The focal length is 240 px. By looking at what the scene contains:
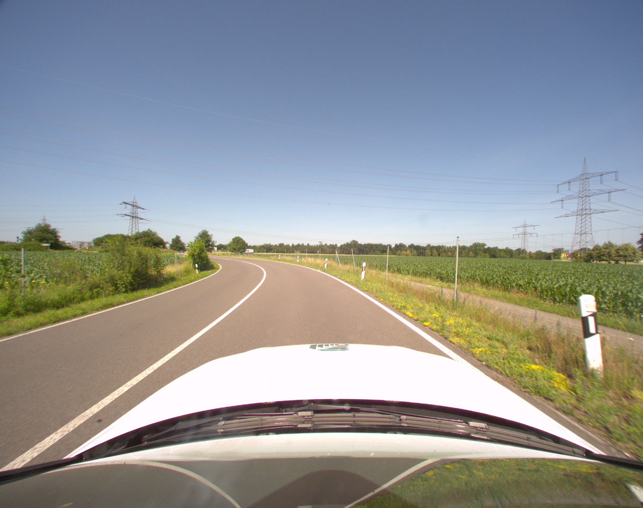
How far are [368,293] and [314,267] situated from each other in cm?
1535

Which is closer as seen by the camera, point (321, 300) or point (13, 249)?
point (321, 300)

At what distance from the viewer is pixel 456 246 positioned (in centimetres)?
663

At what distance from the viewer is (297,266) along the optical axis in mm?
26208

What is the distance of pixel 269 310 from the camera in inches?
264

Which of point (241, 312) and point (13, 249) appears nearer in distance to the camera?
point (241, 312)

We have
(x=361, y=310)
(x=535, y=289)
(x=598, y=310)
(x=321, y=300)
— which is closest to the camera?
(x=361, y=310)

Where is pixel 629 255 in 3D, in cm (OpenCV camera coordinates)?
(8744, 70, 6922)

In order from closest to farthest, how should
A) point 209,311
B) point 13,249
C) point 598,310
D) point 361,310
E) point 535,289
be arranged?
point 361,310 < point 209,311 < point 598,310 < point 535,289 < point 13,249

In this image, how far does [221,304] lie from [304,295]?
280 centimetres

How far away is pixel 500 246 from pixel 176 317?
26.1 ft

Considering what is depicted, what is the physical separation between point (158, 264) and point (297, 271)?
978cm

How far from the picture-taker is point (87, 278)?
9.74m

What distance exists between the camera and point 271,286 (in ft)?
38.3

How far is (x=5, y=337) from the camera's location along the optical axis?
17.1 feet

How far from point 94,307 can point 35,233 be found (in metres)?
111

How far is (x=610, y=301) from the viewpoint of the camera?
8.42m

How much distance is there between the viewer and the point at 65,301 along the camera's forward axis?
8146 millimetres

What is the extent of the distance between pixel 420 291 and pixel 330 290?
3484mm

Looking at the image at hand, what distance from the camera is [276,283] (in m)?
12.7

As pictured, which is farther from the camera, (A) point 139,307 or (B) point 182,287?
(B) point 182,287

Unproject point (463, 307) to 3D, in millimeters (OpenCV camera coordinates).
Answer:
(3449, 1369, 6039)

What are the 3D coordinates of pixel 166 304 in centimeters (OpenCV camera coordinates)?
(-545, 176, 820)
